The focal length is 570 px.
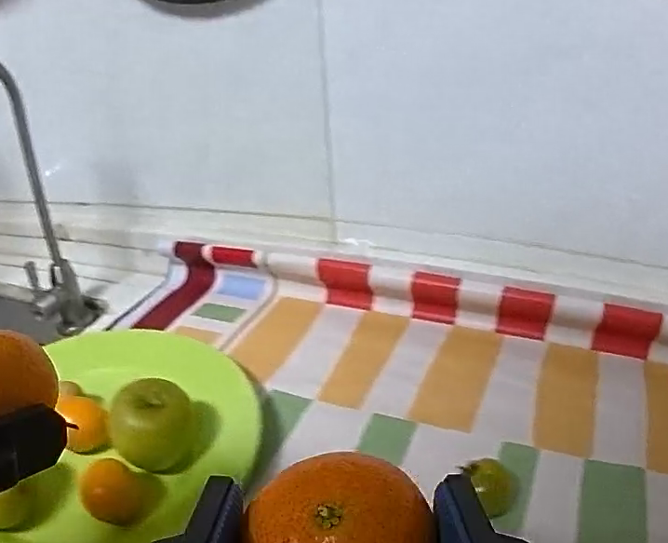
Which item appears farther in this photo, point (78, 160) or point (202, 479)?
point (78, 160)

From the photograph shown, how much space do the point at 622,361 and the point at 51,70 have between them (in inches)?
21.76

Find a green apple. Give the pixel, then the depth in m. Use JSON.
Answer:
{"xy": [153, 424], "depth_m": 0.272}

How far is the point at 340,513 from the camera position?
9.8 centimetres

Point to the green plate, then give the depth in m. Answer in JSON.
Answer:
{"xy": [227, 387], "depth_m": 0.336}

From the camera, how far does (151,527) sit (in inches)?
9.64

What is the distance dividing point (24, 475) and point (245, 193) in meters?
0.350

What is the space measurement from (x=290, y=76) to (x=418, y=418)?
0.254m

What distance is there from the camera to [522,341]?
0.389 m

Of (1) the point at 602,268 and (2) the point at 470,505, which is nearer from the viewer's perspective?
(2) the point at 470,505

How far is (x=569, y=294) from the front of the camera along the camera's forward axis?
0.367 meters

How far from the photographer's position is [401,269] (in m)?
0.409

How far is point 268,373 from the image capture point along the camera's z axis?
375 millimetres

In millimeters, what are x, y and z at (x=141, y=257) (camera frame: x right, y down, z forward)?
(-181, -16, 521)

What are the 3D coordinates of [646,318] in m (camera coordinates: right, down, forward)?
(0.209, 0.027, 0.344)

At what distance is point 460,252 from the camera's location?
0.409 m

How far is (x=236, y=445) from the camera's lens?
11.41 inches

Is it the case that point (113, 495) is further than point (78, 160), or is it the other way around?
point (78, 160)

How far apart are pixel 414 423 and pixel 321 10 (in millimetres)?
279
